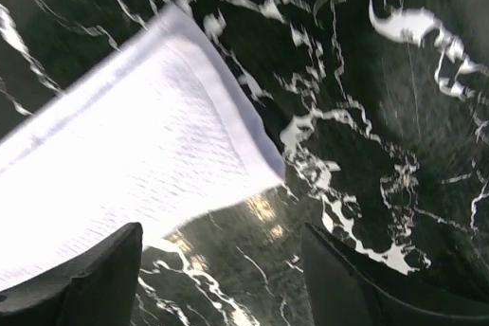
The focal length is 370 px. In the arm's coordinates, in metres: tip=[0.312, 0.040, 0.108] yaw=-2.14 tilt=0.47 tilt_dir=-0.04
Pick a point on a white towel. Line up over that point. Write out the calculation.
White towel: pixel (156, 141)
Where the gripper would land: (259, 148)
Gap right in the picture ~ -0.072 m
Gap up in the picture ~ -0.003 m
Picture right, in the arm's axes = (cos(yaw), sin(yaw)) = (cos(-2.14), sin(-2.14)) = (-0.539, -0.842)
Picture up, in the arm's axes = (-sin(yaw), cos(yaw)) = (0.842, -0.539)
Move = gap right * picture right + gap up * picture up = -0.072 * (-0.539, -0.842) + (-0.003) * (0.842, -0.539) = (0.036, 0.062) m
Goal = tip + move = (0.312, 0.040) + (0.036, 0.062) = (0.348, 0.102) m
Distance to move = sqrt(0.036**2 + 0.062**2) = 0.072 m
Lined up before the move (within 0.02 m)? 0.072 >= 0.02, so no
